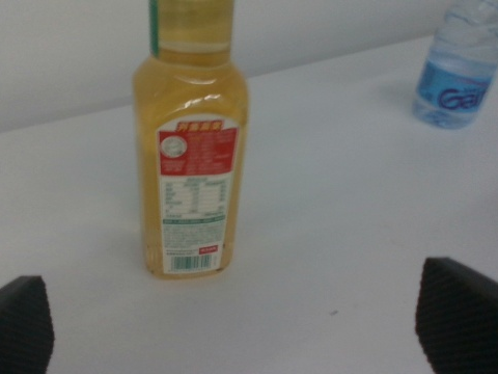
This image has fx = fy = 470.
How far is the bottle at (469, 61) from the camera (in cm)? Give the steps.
Actual size ≈ 6.1 cm
Edge pixels: (431, 48), (495, 70)
Apparent size = sqrt((495 - 431)^2 + (70 - 48)^2) = 68 px
Depth = focal length * actual size / apparent size = 470 * 6.1 / 68 = 42.2 cm
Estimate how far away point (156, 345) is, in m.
0.284
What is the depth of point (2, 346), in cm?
9.7
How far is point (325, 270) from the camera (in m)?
0.337
